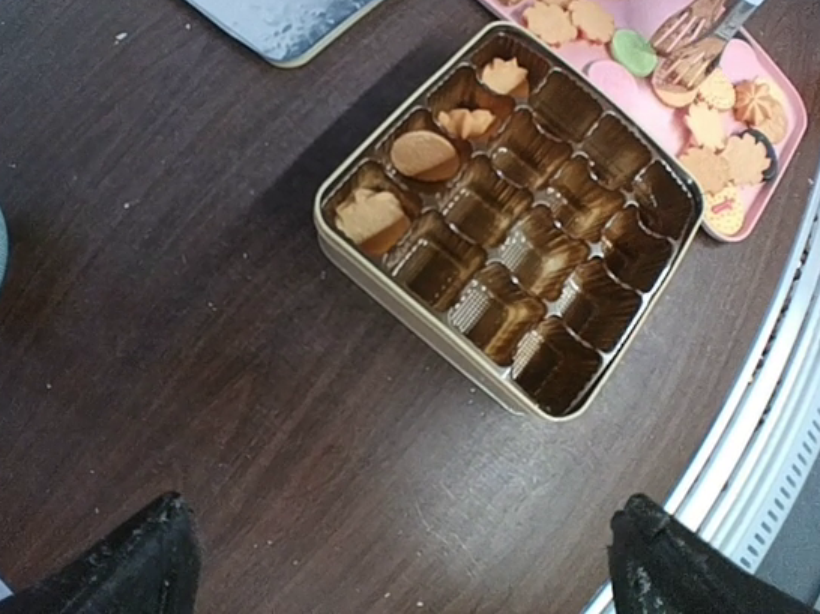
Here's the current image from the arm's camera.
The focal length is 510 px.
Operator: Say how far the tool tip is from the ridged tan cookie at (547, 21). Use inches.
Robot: 14.3 in.
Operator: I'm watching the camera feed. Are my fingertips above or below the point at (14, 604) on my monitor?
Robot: Above.
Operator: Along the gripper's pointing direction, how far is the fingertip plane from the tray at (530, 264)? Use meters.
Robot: 0.224 m.
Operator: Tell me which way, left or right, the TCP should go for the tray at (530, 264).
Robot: Right.
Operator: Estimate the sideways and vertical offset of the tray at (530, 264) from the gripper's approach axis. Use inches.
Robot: 3.2 in right / 1.6 in down.
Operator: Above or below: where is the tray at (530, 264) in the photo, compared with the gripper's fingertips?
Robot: Above.
